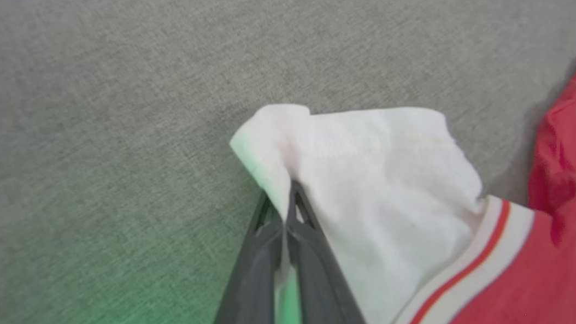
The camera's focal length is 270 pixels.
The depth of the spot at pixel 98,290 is 11 cm.
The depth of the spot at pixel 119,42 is 14 cm.
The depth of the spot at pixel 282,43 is 15 cm.
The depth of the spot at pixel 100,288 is 11 cm.
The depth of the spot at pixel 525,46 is 19 cm.
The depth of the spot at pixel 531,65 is 19 cm.
